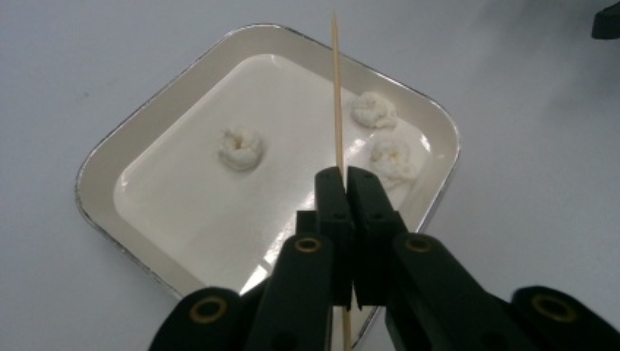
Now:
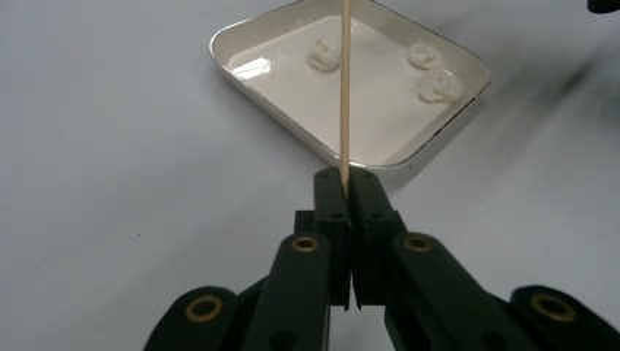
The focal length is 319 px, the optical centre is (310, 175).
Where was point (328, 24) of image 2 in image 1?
[244, 74]
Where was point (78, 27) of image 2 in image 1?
out of view
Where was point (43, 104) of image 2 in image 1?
out of view
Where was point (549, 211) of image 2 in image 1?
hidden
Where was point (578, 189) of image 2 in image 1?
[579, 287]
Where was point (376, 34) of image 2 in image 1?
[309, 76]
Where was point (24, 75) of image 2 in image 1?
out of view
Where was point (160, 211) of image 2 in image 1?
out of view
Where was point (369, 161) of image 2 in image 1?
hidden
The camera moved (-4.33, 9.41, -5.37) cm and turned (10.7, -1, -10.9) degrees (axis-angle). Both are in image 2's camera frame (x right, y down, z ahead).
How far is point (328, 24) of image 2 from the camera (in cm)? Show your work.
Match in image 1: (244, 74)
Lens distortion: small
Corrected for the turn = (244, 74) rotated by (-10.7, 1, 10.9) degrees = (266, 127)
Disparity in y = 127 - 24 = 103 px
Pixels from centre = 127 - 175 = -48 px
Depth = (focal length × move down - pixels from centre × move ahead) / disparity = (319 × 9.41 - (-48) × (-5.37)) / 103 = (3001.79 - 257.76) / 103 = 2744.03 / 103 = 26.6 cm
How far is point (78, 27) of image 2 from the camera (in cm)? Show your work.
Match in image 1: out of view, so can't triangulate
Depth ≈ 22.8 cm
